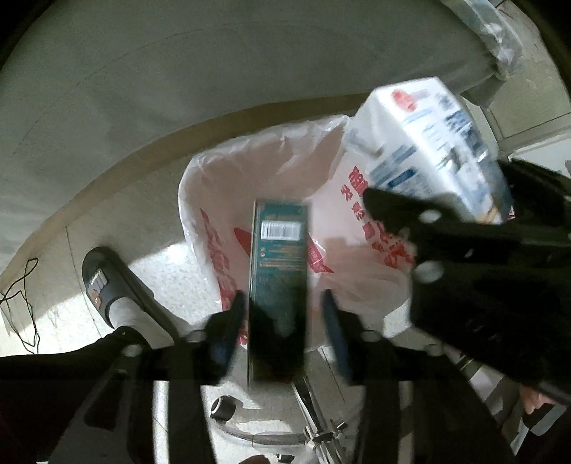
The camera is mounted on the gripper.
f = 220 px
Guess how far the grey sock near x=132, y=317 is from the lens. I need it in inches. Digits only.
11.6
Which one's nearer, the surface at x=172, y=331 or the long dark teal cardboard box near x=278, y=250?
long dark teal cardboard box near x=278, y=250
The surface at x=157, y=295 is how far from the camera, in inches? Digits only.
15.1
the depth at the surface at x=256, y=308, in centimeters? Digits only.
9.8
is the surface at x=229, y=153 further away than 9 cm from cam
yes
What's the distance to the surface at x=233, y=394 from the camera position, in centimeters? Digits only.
39.9
